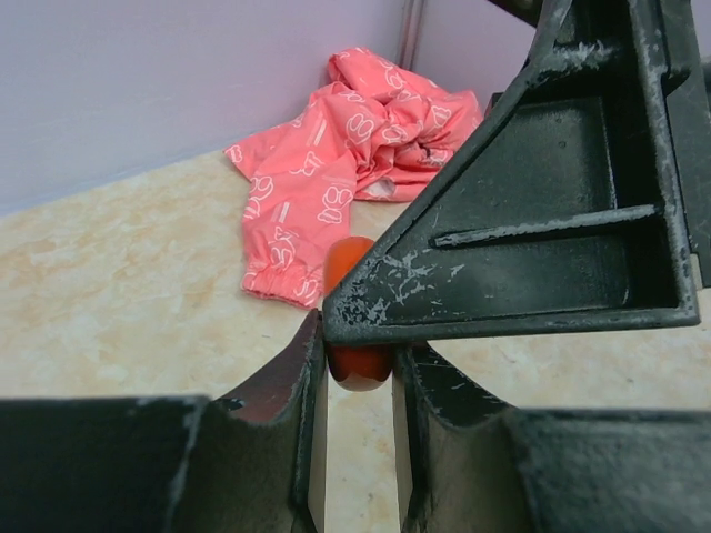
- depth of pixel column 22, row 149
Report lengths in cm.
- ~49.9 cm
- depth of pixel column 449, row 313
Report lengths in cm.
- ~10.3 cm
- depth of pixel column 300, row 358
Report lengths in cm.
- ~10.3 cm
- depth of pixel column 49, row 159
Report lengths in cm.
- ~52.4 cm
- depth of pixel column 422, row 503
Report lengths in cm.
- ~7.6 cm
